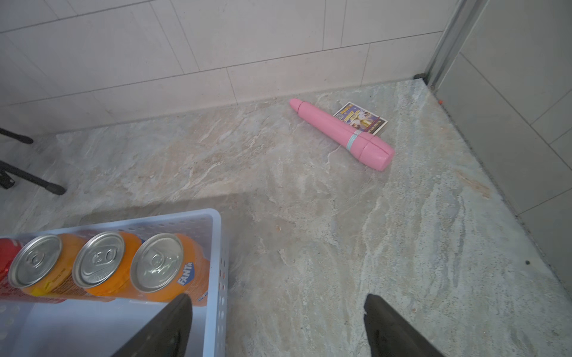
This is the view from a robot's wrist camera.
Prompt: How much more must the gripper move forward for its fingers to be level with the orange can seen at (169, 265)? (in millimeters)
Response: Approximately 86 millimeters.

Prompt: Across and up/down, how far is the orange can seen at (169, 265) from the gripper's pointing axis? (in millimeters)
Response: It's 109 millimeters left and 67 millimeters down in the gripper's frame.

